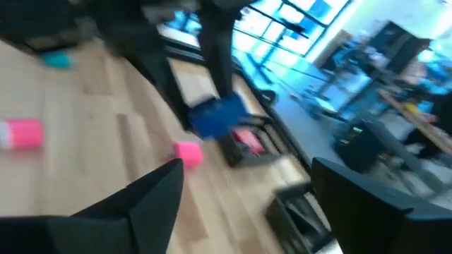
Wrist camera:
Q: Please state which is smaller in reality, the small blue block located at (217, 113) or the red-pink block located at (187, 149).
A: the small blue block
Q: does moving the red-pink block located at (187, 149) to the small blue block located at (217, 113) mean bringing it closer to the camera or farther from the camera?
A: closer
